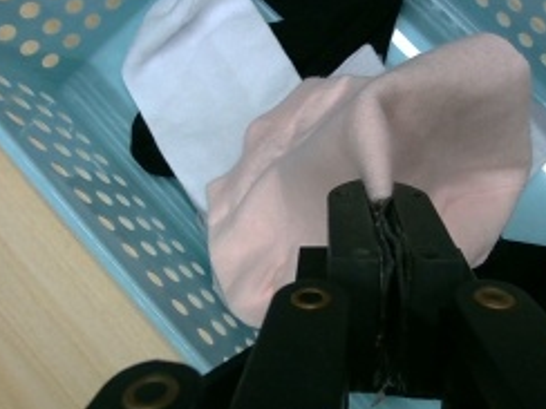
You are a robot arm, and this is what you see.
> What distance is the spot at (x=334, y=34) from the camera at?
Approx. 0.248 metres.
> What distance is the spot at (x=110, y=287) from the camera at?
Approx. 0.274 metres.
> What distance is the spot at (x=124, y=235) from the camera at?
Approx. 0.206 metres.
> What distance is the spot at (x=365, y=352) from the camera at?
Approx. 0.080 metres.
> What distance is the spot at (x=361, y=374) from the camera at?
Approx. 0.081 metres.
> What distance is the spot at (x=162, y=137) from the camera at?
Approx. 0.262 metres.
